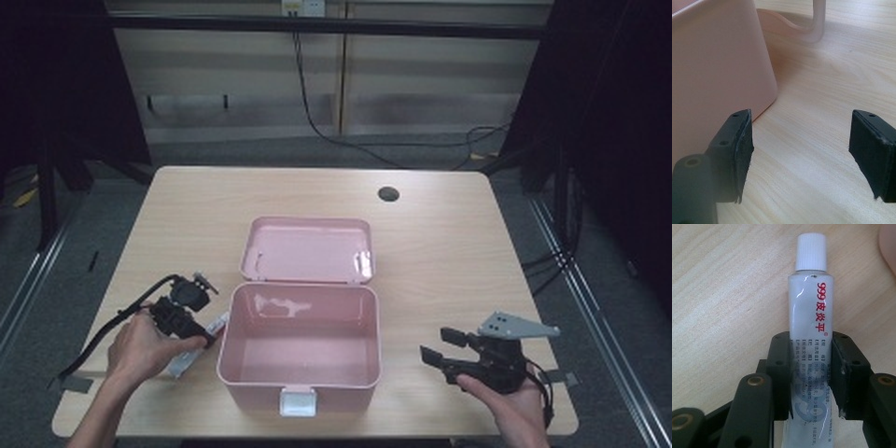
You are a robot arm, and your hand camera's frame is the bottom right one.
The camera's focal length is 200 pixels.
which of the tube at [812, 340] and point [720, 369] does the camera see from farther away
That would be point [720, 369].

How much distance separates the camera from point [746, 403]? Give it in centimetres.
Somewhere near 6.0 cm.

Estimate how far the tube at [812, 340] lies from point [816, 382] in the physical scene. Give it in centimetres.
1.9 cm or so.

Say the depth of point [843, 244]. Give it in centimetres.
Roughly 11.3 cm from the viewpoint.

